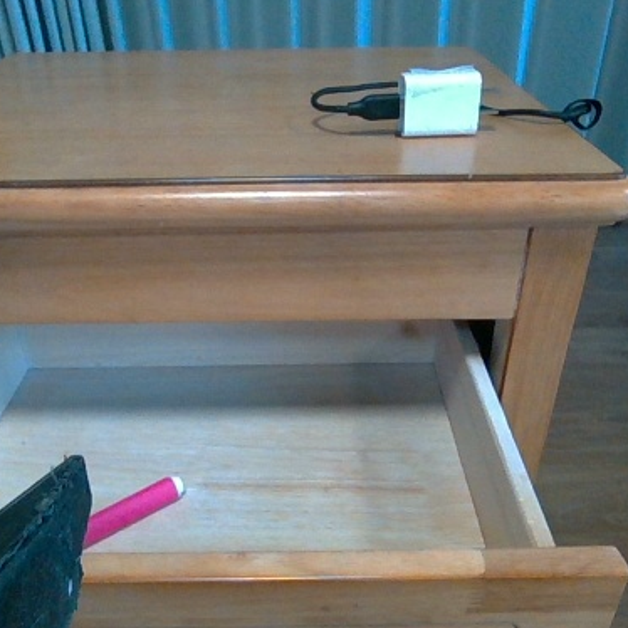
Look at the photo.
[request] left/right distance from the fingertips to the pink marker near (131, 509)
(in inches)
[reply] It's 4.3 inches to the left.
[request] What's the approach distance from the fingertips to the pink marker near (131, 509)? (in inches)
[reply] Roughly 8.5 inches ahead of the tips.
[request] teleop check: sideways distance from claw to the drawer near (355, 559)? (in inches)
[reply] Just about 0.5 inches to the right.
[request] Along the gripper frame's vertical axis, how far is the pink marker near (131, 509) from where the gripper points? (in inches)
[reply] Move the gripper 9.0 inches down.
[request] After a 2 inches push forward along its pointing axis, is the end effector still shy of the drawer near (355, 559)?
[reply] yes
